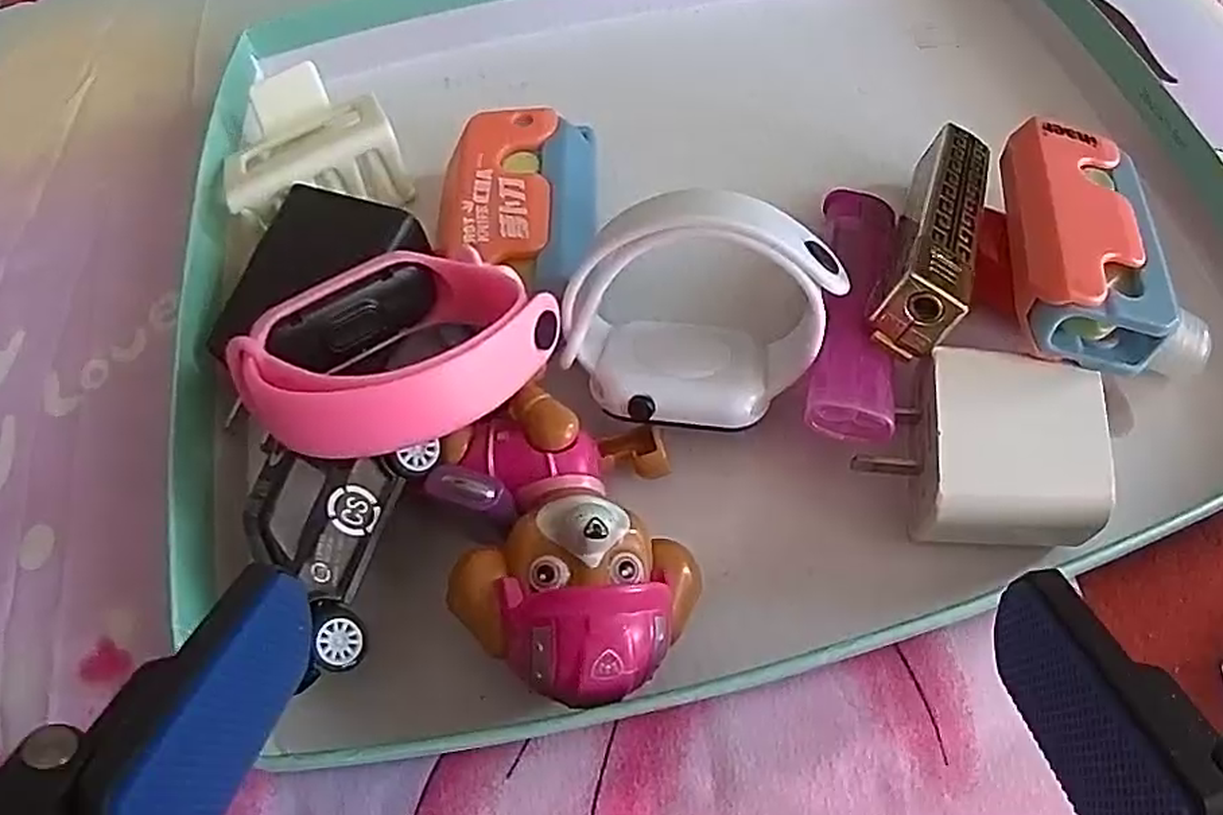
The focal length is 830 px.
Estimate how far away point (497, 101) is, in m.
0.261
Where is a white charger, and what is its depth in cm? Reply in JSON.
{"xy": [1008, 464], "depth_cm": 16.0}
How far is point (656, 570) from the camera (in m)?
0.157
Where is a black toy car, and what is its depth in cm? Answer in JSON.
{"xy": [319, 519], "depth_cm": 15.3}
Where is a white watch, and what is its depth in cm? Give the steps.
Location: (671, 373)
Edge pixels: (633, 418), (763, 201)
Apparent size = √((763 − 633)² + (418 − 201)²) = 253 px
Real size ≈ 5.3 cm
Depth = focal length × real size / apparent size = 830 × 5.3 / 253 = 17.4 cm
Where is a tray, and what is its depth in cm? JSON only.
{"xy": [783, 62], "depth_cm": 26.7}
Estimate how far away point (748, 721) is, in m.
0.160
